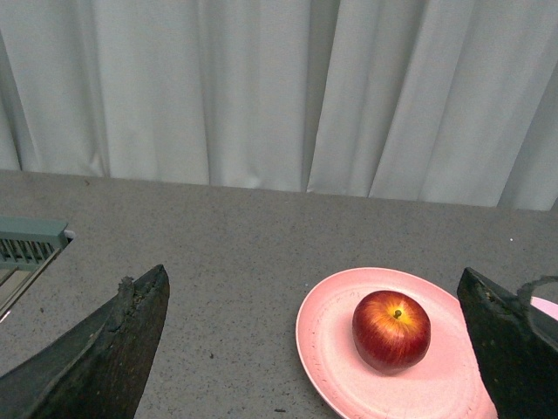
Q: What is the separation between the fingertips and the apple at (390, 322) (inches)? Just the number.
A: 11.2
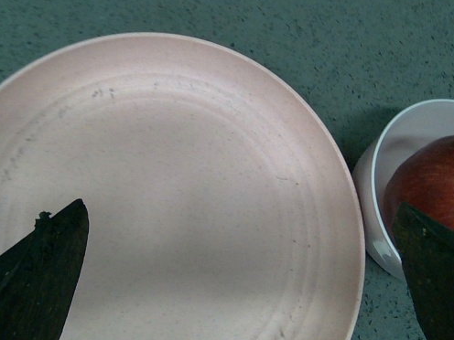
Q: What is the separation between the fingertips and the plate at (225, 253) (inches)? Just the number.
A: 4.6
